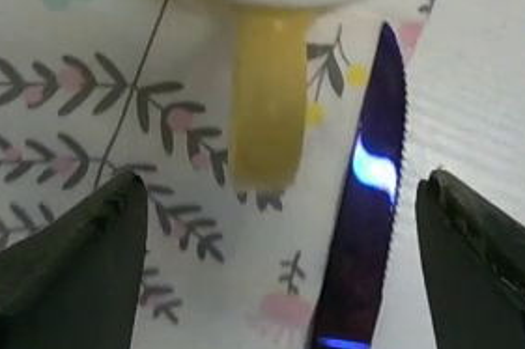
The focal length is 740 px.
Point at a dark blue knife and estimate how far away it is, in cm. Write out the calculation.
Location: (350, 295)
Endpoints: (326, 270), (382, 283)
Size in pixels = √((382 - 326)² + (283 - 270)²) = 57 px
True size ≈ 1.9 cm
Depth = focal length × true size / size in pixels = 740 × 1.9 / 57 = 24.7 cm
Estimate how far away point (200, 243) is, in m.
0.228
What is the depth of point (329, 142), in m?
0.233
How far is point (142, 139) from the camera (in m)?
0.223
